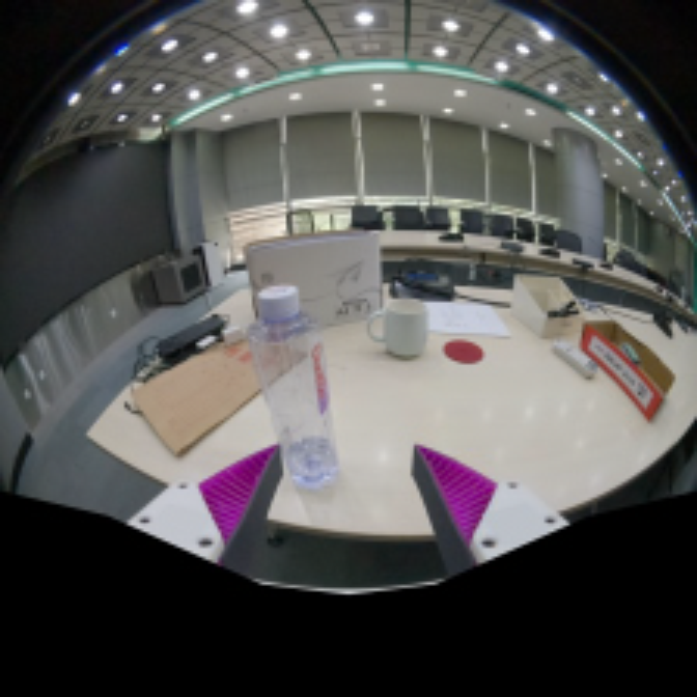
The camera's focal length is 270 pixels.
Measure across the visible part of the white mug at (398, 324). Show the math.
Real size ~ 11.6 cm
Endpoints: (398, 300), (398, 356)
Apparent size = 356 - 300 = 56 px
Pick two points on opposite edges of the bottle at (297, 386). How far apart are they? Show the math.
Real size ~ 5.3 cm
Endpoints: (266, 395), (326, 378)
Apparent size = sqrt((326 - 266)**2 + (395 - 378)**2) = 62 px
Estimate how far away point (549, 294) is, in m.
0.62
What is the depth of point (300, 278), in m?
0.59
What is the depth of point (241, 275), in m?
4.58
